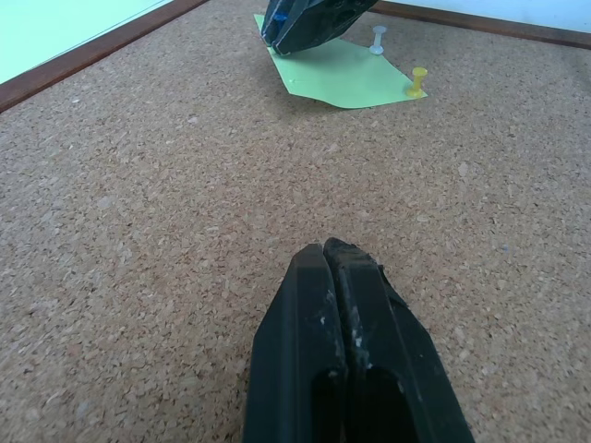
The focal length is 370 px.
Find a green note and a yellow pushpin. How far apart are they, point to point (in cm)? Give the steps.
Green note: at (337, 73), depth ≈ 17.7 cm
Yellow pushpin: at (419, 73), depth ≈ 16.3 cm
Gap across the image ≈ 3.6 cm
Depth gap = 17.7 - 16.3 = 1.4 cm
Total distance = √(gap across the image² + depth gap²) = √(3.6² + 1.4²) = 3.9 cm
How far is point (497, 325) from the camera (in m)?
0.097
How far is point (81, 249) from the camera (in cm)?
10.9
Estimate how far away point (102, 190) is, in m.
0.126
